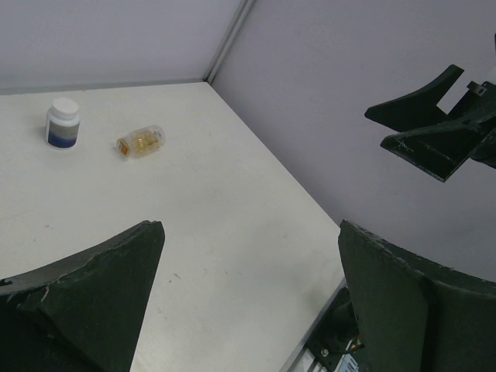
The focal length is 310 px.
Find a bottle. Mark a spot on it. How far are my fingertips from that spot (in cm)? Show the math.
Where the fingertips would meet: at (248, 225), depth ≈ 14.9 cm
Bottle: at (147, 139), depth ≈ 63.4 cm
Ahead = object depth − fingertip depth = 63.4 − 14.9 = 48.5 cm
Right of the fingertips ≈ -21.1 cm
Down from the fingertips ≈ -12.1 cm
Total distance = √(ahead² + right² + down²) = √(48.5² + (-21.1)² + (-12.1)²) = 54.3 cm
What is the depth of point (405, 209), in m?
0.79
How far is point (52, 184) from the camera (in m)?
0.51
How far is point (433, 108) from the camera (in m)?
0.40
